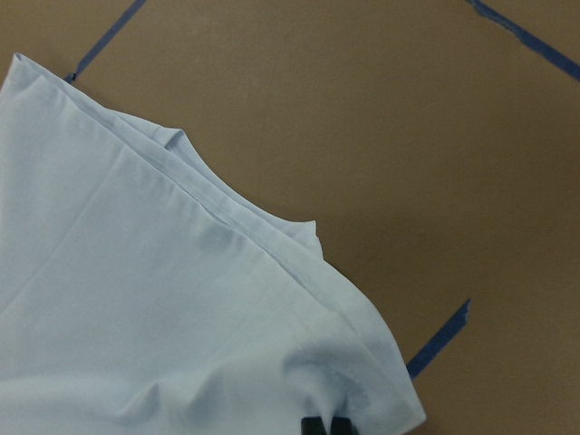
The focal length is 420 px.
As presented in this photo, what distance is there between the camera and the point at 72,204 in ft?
1.183

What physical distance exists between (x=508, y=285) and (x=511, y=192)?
0.067 meters

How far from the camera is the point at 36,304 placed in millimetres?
346

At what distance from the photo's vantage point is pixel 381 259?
313mm

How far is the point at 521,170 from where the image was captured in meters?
0.304

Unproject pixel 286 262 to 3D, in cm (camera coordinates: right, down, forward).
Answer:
(-0.3, 3.4, 30.9)

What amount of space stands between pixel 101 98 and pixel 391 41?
10.45 inches

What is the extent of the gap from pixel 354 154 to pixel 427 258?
3.83 inches

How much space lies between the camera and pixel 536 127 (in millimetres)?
308

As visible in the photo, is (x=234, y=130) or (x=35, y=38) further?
(x=35, y=38)

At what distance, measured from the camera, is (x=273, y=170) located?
0.343m

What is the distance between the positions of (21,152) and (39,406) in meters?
0.223

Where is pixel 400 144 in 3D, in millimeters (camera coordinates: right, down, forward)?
(85, -56, 326)

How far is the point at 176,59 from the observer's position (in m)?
0.381

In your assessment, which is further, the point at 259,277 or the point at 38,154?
the point at 38,154

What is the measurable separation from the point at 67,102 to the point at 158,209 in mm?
148

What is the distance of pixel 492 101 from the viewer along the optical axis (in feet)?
1.041

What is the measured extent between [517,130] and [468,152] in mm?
38

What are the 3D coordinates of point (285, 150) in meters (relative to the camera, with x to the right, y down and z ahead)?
(-0.005, -0.054, 0.344)

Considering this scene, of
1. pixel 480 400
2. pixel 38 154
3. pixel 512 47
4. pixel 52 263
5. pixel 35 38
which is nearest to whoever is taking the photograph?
pixel 480 400

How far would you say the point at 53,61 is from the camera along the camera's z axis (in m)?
0.410

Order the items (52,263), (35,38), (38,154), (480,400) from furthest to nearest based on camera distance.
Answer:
(35,38)
(38,154)
(52,263)
(480,400)

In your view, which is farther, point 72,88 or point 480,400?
point 72,88
